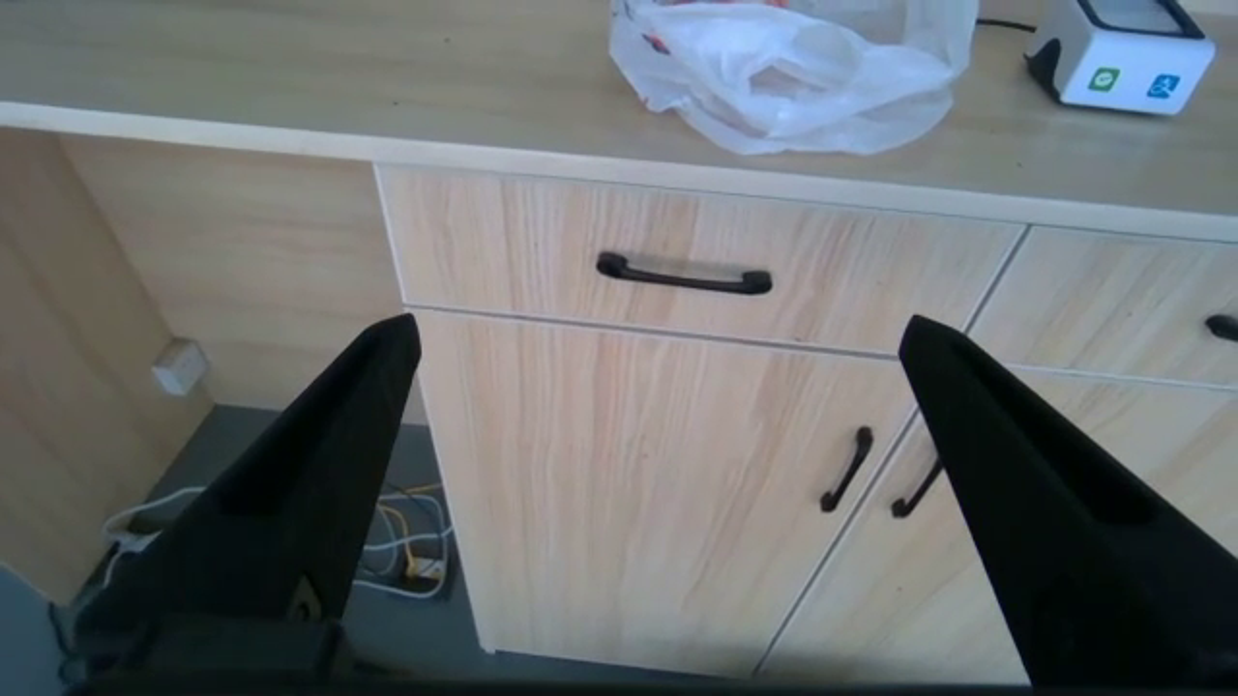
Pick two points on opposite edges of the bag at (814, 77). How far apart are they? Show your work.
Real size: about 20.8 cm
Opposite edges: (627, 77), (954, 77)
Size in the image = 954 - 627 = 327 px
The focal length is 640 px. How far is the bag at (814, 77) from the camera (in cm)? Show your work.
Distance = focal length * real size / size in the image = 640 * 20.8 / 327 = 40.7 cm
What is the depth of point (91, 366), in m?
1.077
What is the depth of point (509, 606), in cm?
89.3
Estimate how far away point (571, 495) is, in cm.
68.3
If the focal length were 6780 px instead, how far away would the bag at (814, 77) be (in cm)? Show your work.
Distance = focal length * real size / size in the image = 6780 * 20.8 / 327 = 431.3 cm
